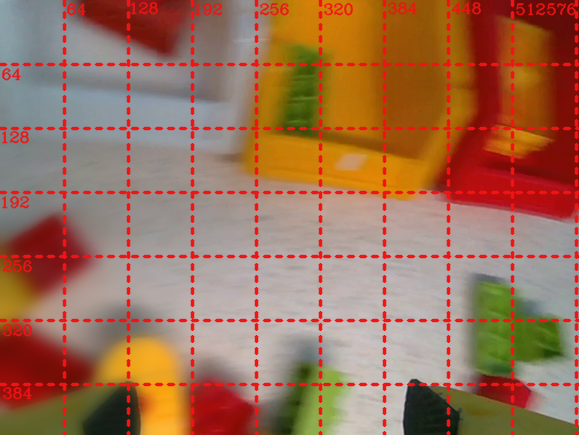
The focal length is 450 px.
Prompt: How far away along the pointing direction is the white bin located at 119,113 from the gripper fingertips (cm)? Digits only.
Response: 16.7

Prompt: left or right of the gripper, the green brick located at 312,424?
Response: right

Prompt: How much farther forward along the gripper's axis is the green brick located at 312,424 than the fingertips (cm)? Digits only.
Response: 10.4

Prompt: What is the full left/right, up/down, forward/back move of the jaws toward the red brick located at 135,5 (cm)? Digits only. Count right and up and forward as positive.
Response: -7.9, 8.0, 21.4

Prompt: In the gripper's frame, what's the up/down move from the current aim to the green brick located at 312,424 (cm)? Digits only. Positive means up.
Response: -12.4

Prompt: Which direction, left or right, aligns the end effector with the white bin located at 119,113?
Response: left

